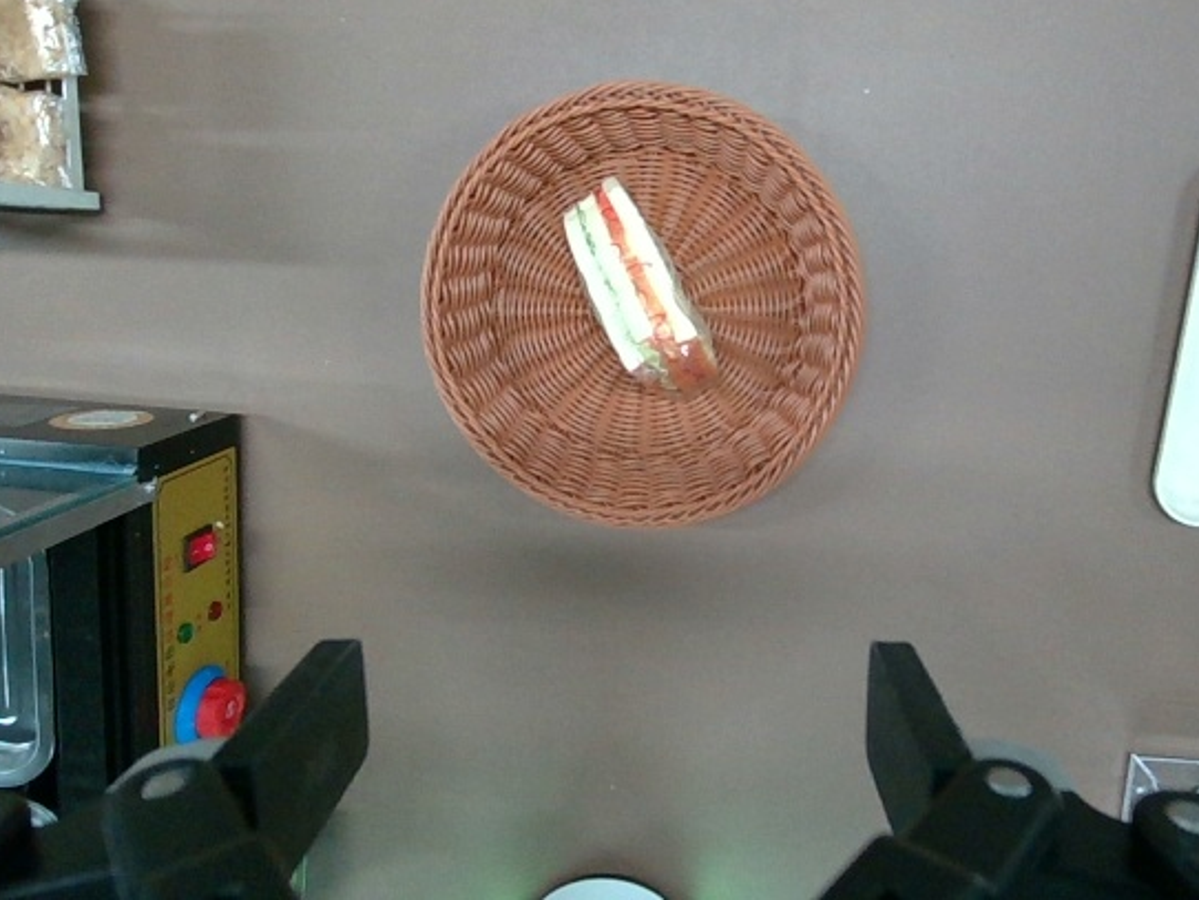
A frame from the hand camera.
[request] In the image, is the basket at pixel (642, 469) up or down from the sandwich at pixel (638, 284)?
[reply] Down
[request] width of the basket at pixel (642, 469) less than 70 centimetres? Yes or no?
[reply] Yes
